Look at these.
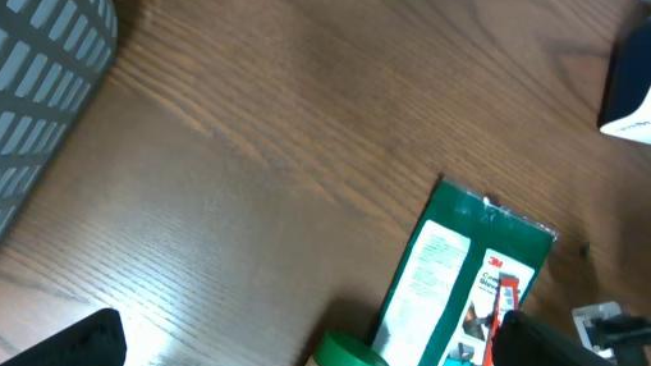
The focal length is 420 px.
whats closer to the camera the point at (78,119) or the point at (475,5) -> point at (78,119)
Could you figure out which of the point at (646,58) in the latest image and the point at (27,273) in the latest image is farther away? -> point at (646,58) in the latest image
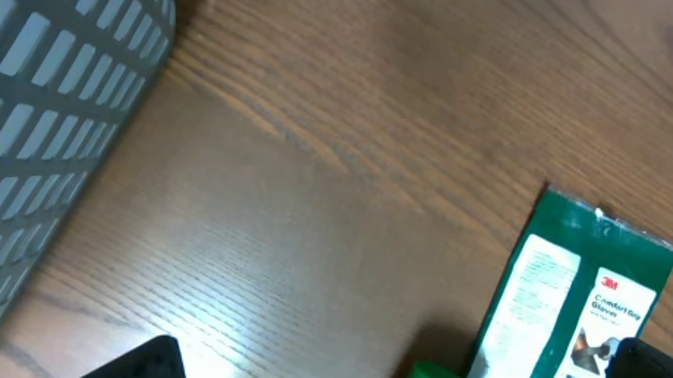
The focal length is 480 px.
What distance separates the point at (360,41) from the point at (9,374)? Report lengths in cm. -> 37.0
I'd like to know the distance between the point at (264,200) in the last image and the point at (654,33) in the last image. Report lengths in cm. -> 37.4
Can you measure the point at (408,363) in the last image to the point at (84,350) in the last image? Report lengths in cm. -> 25.2
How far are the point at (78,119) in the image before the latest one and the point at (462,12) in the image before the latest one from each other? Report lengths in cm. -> 37.9
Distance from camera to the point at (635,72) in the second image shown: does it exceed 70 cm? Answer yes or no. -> no
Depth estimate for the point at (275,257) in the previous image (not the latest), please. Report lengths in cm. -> 38.8
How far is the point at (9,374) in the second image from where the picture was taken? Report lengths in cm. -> 38.3
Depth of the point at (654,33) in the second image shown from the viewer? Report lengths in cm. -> 39.9
